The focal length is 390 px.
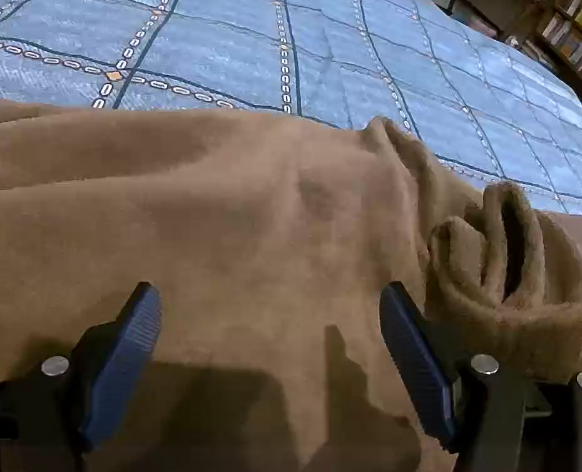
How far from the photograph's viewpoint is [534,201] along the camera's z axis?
389 millimetres

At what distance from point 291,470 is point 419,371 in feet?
0.21

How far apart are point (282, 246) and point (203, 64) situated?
18.6 cm

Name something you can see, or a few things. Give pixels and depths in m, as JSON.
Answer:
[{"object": "bed", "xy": [209, 31], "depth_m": 0.312}]

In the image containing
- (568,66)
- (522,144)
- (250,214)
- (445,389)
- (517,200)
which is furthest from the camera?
(568,66)

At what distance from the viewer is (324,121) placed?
0.30 m

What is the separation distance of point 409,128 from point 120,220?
30.5cm

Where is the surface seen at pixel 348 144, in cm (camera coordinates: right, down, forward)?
(3.4, -5.2, 21.4)

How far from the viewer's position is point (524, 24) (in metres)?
2.10

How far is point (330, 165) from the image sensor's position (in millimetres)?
194

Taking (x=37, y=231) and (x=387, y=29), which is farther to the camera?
(x=387, y=29)

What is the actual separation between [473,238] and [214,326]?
137 millimetres

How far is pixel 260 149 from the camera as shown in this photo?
0.17 meters

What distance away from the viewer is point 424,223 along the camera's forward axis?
21.0 cm

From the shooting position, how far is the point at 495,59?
640 millimetres

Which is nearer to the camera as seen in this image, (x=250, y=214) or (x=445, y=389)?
(x=445, y=389)

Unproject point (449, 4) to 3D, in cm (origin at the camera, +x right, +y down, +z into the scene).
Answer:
(156.5, -215.0, 295.2)

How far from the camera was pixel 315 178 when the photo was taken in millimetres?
187
